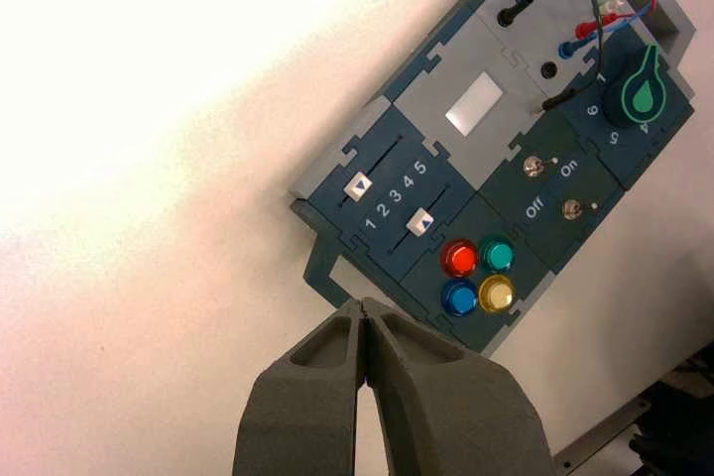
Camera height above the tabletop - 410 millimetres
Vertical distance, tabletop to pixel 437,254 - 85 millimetres
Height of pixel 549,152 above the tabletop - 85 millimetres
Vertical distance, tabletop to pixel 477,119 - 85 millimetres
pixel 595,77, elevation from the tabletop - 86 millimetres
